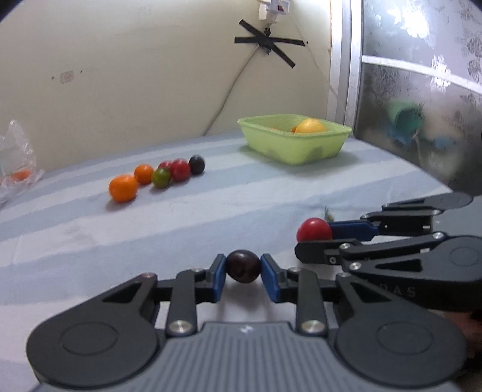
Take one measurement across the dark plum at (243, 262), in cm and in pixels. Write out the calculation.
Actual size ≈ 2.2 cm
Endpoints: (243, 249), (243, 283)
Apparent size = 283 - 249 = 34 px
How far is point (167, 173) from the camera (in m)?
0.27
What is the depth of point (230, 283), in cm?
16.0
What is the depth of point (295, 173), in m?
0.32
